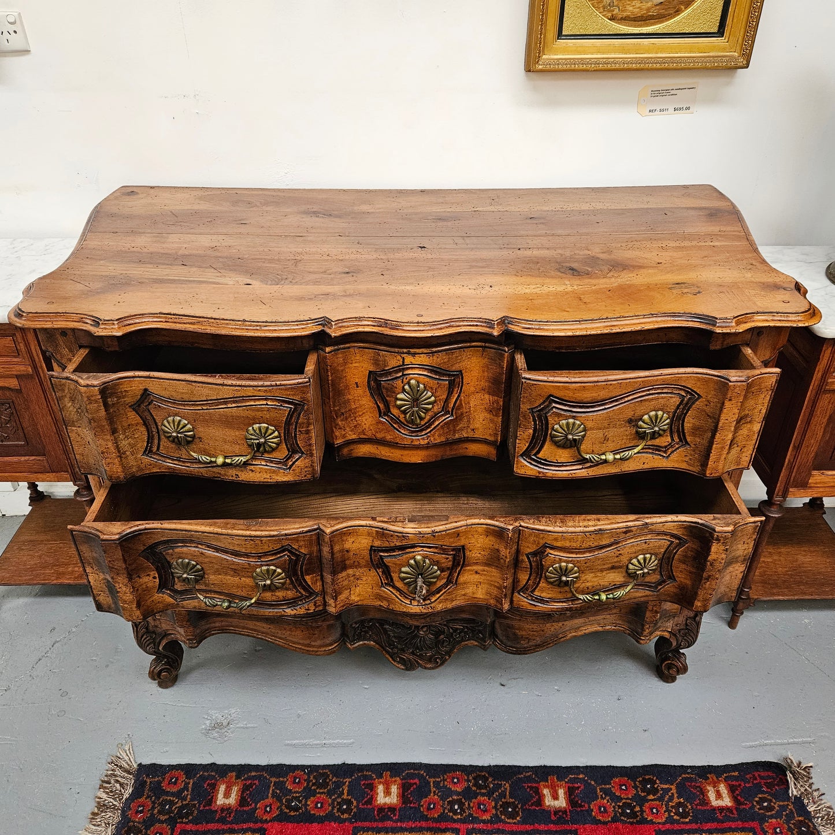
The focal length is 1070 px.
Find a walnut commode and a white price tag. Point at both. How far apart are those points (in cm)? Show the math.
Walnut commode: at (413, 414), depth: about 168.1 cm
White price tag: at (667, 100), depth: about 199.6 cm
Difference in the image plane: about 75.1 cm
Depth difference = 199.6 - 168.1 = 31.5 cm
Distance = sqrt(difference in the image plane^2 + depth difference^2) = sqrt(75.1^2 + 31.5^2) = 81.4 cm
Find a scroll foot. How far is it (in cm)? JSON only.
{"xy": [675, 648], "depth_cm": 191.2}
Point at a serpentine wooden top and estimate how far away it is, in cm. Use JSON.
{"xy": [412, 262], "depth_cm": 174.8}
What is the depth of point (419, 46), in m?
1.93
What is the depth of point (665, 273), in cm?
171.8
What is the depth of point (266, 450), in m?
1.67
